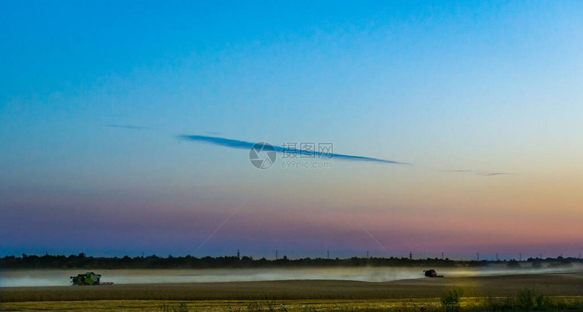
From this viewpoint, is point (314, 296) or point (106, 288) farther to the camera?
point (106, 288)

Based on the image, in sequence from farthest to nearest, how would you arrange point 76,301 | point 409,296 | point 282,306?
point 409,296 → point 76,301 → point 282,306

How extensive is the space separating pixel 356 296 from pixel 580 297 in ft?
62.5

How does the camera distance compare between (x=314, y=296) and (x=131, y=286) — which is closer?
(x=314, y=296)

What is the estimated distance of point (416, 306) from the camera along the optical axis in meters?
39.4

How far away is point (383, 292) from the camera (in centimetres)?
6372

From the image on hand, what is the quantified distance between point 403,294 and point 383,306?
18726 mm

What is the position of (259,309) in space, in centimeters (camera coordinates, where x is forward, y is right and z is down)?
(3488, -178, 866)

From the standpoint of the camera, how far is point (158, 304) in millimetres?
45031

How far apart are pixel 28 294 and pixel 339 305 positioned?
3026cm

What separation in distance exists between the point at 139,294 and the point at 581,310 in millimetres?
39682

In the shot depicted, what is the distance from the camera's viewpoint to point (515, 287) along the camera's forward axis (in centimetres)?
7288

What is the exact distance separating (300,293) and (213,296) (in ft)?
33.0

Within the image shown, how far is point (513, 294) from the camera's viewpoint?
56.0 meters

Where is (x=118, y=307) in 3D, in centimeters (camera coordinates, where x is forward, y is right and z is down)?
(4159, -1161, 1020)

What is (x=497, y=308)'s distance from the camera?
33.5 meters

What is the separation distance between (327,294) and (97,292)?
22.0 meters

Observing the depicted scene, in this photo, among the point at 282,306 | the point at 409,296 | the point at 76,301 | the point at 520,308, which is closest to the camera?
the point at 520,308

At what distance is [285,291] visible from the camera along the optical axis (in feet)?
215

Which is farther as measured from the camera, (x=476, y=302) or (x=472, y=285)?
(x=472, y=285)

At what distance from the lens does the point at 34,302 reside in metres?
46.6

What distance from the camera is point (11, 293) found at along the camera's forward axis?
57094mm

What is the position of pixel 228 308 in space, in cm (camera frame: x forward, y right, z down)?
(4047, -415, 1001)
